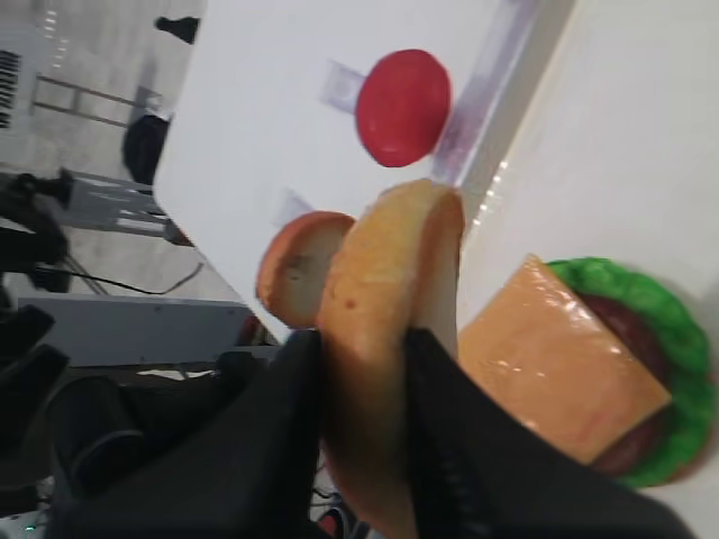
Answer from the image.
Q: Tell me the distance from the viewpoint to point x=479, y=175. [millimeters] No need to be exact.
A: Estimated at 367 mm.
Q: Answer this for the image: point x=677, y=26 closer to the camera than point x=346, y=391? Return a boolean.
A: false
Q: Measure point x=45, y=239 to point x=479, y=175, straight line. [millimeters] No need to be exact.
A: roughly 1046 mm
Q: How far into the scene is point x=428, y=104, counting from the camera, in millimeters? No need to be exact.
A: About 369 mm.
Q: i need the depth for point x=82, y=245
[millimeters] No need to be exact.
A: It's 3797 mm away.
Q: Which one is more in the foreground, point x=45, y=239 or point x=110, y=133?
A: Point x=45, y=239 is closest.
